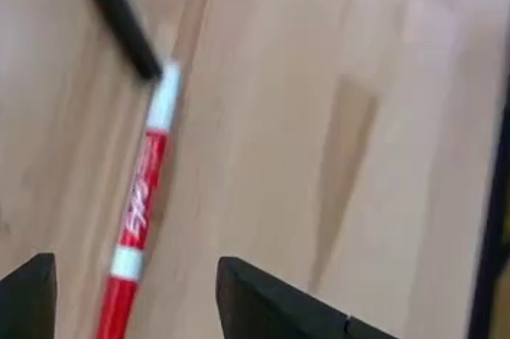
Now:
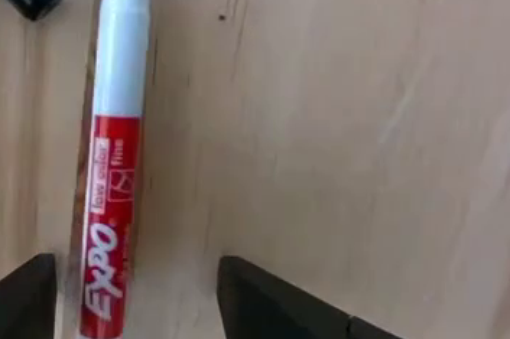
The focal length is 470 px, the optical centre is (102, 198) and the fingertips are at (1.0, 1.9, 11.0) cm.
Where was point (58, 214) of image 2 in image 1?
[129, 174]
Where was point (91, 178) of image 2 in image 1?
[141, 155]
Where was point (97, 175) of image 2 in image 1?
[143, 154]
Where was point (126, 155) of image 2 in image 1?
[159, 148]
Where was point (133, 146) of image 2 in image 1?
[163, 145]
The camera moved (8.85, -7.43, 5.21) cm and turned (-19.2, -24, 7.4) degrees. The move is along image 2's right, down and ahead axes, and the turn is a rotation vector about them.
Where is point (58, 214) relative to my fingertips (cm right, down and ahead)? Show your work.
Match in image 1: (129, 174)
Lens distortion: small
Corrected for the turn = (129, 174) rotated by (19.2, 24, -7.4) degrees = (342, -29)
Parallax in x = 342 − 58 = 284 px
Pixels from centre = 342 − 102 = 240 px
Depth = (focal length × move right − pixels from centre × move ahead) ÷ parallax = (470 × 8.85 − 240 × 5.21) ÷ 284 = (4159.5 − 1250.4) ÷ 284 = 2909.1 ÷ 284 = 10.2 cm
Right of the camera = (x − centre x) × depth ÷ focal length = (58 − 102) × 10.2 ÷ 470 = -1.0 cm
Down from the camera = (y − centre y) × depth ÷ focal length = (214 − 198) × 10.2 ÷ 470 = 0.3 cm
From the fingertips = (right, down, depth) − fingertips = (-1.0, 0.3, 10.2) − (1.0, 1.9, 11.0) = (-2.0, -1.6, -0.8) cm
Between the fingers? maybe
